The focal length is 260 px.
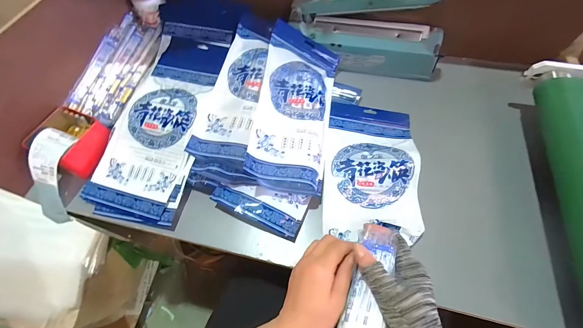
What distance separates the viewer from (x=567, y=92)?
398 millimetres

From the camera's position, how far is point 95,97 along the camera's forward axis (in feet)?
1.72

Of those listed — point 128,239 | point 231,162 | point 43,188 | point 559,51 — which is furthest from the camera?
point 128,239

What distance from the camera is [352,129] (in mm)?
476

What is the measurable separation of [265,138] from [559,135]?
0.42 meters

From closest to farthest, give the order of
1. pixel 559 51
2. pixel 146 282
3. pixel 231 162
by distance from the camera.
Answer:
pixel 231 162
pixel 559 51
pixel 146 282

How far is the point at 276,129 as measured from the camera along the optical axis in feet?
1.36

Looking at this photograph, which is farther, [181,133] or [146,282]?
[146,282]

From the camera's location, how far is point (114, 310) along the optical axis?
71.6 centimetres

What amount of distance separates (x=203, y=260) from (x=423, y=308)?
68.5 cm

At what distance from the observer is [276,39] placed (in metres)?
0.48

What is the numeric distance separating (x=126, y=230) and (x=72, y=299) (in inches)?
6.96

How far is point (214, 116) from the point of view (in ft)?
1.41

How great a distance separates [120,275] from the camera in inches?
28.31

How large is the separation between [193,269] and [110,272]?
10.96 inches

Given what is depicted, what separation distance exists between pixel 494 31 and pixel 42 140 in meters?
0.90

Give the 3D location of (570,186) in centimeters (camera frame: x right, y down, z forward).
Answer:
(36.6, 2.9, 34.3)

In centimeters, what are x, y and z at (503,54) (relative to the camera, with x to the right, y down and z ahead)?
(46.4, -23.9, 57.2)

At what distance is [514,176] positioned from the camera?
0.43 metres

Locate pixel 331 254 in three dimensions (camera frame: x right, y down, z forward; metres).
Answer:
(0.047, 0.106, 0.307)

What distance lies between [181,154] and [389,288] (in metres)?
0.37

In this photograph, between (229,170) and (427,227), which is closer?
(229,170)

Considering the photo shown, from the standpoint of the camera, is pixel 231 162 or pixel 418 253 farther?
pixel 418 253
